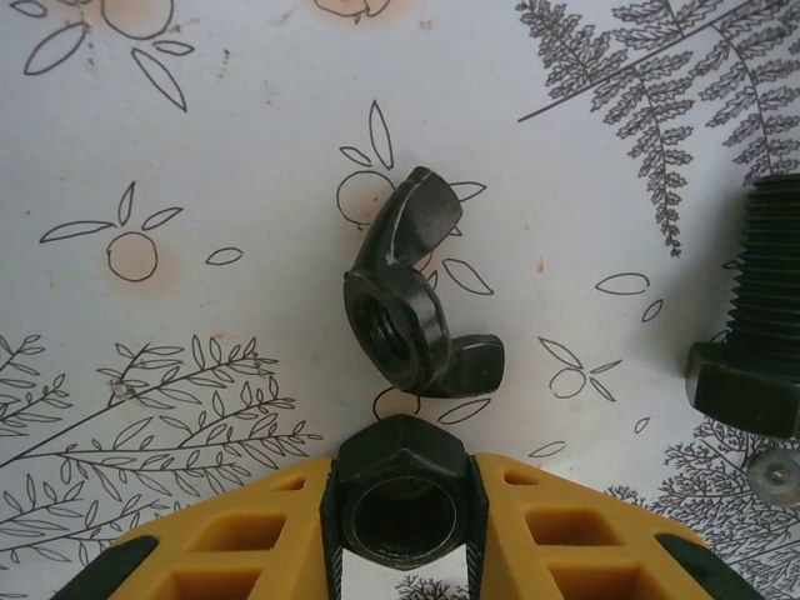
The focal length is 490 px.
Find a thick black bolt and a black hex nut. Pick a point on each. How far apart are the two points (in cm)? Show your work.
Thick black bolt: pixel (743, 381), depth: about 7.7 cm
Black hex nut: pixel (401, 469), depth: about 8.1 cm
Offset in the image plane: about 5.6 cm
Depth offset = 8.1 - 7.7 = 0.4 cm
Distance = sqrt(offset in the image plane^2 + depth offset^2) = sqrt(5.6^2 + 0.4^2) = 5.6 cm
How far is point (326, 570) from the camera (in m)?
0.075
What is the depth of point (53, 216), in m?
0.077
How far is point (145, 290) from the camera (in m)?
0.082
